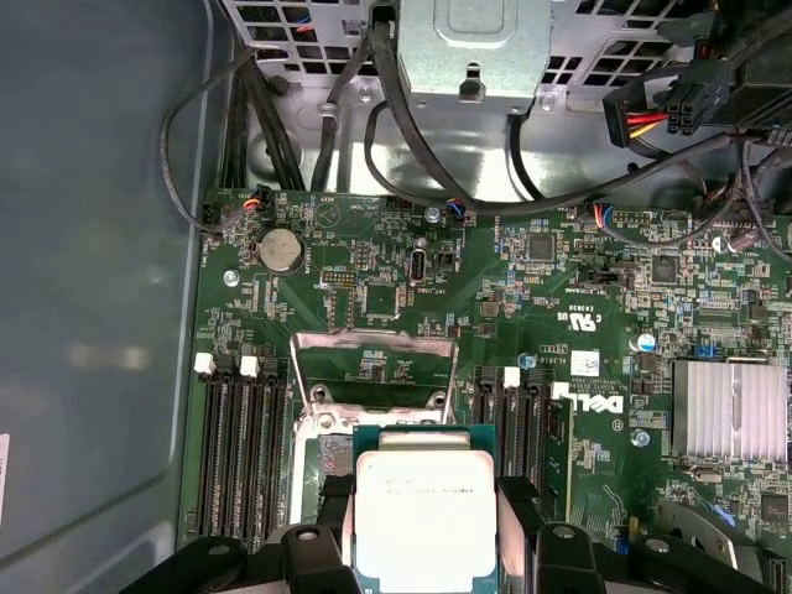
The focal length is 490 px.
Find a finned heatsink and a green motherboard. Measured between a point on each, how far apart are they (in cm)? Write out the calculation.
Finned heatsink: pixel (730, 405), depth ≈ 21.5 cm
Green motherboard: pixel (559, 324), depth ≈ 22.8 cm
Difference in the image plane ≈ 8.0 cm
Depth difference = 22.8 - 21.5 = 1.3 cm
Total distance = √(difference in the image plane² + depth difference²) = √(8.0² + 1.3²) = 8.1 cm
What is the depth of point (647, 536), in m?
0.10
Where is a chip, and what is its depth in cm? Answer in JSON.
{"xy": [540, 244], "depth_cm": 23.1}
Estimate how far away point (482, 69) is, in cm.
15.5
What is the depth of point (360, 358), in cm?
23.0
